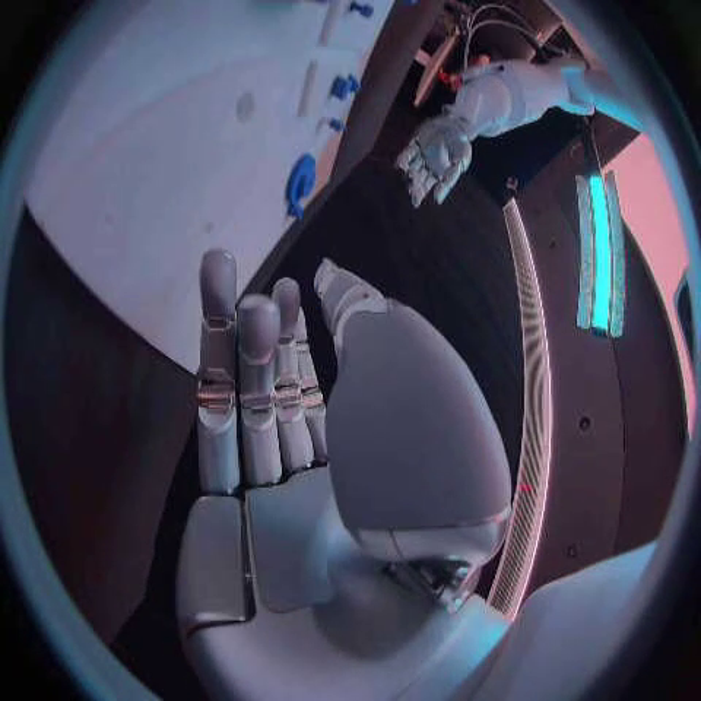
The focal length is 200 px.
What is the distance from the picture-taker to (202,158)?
84 mm

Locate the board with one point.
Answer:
[132,162]
